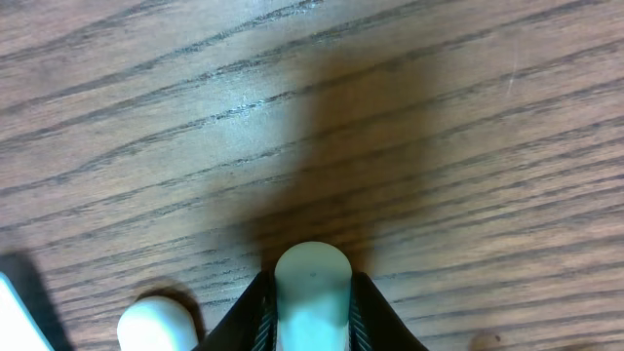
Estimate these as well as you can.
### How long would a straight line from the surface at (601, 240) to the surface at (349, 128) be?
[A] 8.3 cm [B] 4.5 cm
A

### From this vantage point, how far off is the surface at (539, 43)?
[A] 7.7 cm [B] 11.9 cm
A

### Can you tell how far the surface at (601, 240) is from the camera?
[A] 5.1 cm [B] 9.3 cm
B

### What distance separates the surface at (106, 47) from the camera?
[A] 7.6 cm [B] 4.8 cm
A

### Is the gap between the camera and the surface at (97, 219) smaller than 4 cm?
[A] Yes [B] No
B

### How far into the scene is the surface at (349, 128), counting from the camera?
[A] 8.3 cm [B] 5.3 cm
A

